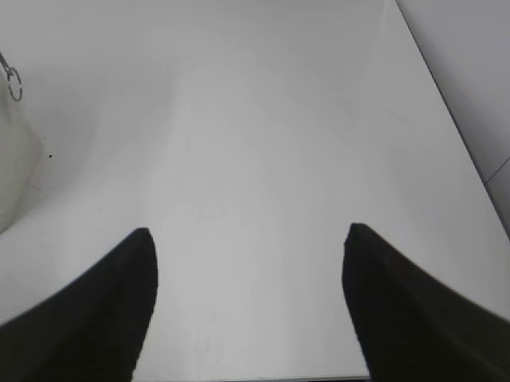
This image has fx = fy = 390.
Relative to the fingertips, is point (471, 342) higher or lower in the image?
Lower
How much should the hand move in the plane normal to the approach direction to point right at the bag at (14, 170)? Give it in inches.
Left 8.8 inches; down 3.1 inches
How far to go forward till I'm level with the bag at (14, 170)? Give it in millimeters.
253 millimeters
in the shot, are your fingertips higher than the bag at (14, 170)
No
